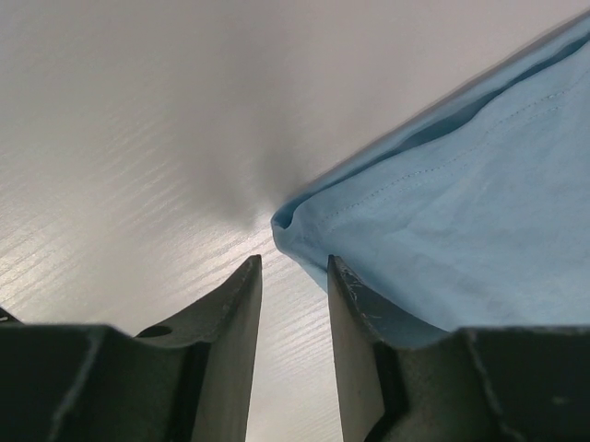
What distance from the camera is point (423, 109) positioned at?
0.487 feet

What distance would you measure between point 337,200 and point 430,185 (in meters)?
0.043

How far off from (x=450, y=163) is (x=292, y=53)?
0.084m

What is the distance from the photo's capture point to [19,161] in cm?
13.7

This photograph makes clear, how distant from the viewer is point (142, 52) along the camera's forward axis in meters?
0.127

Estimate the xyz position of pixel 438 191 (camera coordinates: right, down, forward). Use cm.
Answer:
(6.5, -1.2, 16.6)

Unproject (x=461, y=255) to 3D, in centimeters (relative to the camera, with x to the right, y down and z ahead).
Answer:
(8.5, 2.0, 18.5)

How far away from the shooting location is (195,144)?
0.469ft

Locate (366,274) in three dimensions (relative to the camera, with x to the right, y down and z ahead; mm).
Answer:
(35, 30, 183)

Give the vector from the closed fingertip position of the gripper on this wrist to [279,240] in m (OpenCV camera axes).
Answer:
(-0.007, -0.007, 0.017)

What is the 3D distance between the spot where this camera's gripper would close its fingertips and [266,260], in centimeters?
2.5

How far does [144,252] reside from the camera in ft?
0.526

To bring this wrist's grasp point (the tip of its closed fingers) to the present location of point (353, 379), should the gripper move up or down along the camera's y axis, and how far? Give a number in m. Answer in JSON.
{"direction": "down", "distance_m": 0.021}

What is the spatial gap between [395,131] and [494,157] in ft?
0.167

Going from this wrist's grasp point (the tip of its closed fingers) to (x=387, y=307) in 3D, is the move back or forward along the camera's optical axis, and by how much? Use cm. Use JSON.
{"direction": "back", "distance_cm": 5.9}

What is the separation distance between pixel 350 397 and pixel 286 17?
0.412 feet

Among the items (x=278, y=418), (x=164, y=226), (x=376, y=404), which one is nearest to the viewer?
(x=376, y=404)

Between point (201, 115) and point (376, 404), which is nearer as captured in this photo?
point (376, 404)

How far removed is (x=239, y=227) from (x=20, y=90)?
9.6 cm

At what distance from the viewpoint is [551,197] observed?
0.176m

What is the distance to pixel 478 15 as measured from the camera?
13.6 centimetres

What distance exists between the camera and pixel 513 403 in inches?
1.13

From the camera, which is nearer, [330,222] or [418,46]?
[418,46]

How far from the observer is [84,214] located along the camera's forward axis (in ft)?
0.489

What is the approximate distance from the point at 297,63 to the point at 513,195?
12.3cm

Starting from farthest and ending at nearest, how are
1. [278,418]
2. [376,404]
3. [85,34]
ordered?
[278,418] > [85,34] > [376,404]

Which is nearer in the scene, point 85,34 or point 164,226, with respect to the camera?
point 85,34
